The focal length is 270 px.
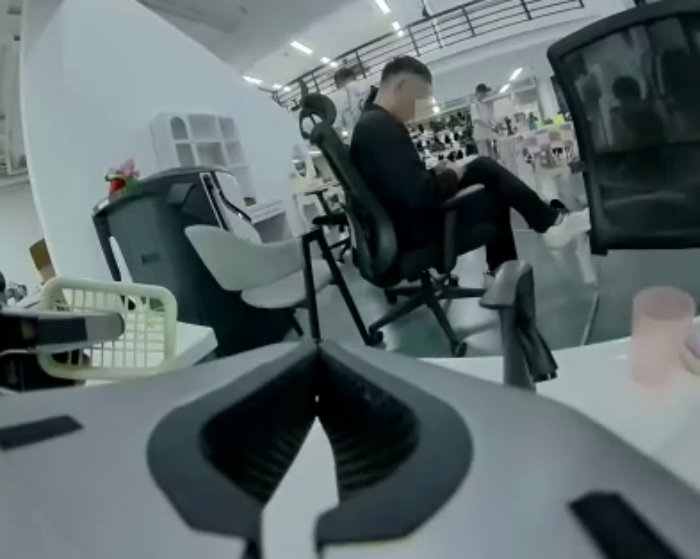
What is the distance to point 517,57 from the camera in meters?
3.900

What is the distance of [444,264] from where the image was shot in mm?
992

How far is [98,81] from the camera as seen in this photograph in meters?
1.348

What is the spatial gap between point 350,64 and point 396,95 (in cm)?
601.4

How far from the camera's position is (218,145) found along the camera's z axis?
8.111 ft

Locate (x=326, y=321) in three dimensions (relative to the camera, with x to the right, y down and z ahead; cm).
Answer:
(-13.8, 25.7, 166.7)

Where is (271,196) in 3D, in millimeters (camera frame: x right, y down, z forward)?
(-1082, -1121, 3470)

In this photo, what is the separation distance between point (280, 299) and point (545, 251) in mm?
1637

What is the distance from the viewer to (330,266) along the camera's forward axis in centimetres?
105.8

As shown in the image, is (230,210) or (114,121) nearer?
(230,210)

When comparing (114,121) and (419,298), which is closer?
(419,298)

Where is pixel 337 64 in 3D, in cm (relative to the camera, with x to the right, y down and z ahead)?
(-19.4, -514.7, 516.7)

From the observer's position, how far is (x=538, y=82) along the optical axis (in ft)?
14.140

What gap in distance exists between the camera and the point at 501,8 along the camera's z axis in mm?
3361

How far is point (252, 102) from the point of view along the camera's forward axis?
318.9 centimetres

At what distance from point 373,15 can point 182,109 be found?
17.715 ft

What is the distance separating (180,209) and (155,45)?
2.751m

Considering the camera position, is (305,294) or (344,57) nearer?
(305,294)

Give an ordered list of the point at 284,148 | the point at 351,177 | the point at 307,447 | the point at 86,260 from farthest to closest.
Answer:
1. the point at 284,148
2. the point at 86,260
3. the point at 351,177
4. the point at 307,447

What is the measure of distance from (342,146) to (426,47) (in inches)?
232.74

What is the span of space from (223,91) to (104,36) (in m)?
1.640

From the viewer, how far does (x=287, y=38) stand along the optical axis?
16.530 ft

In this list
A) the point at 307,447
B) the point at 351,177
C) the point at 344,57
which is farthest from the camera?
the point at 344,57
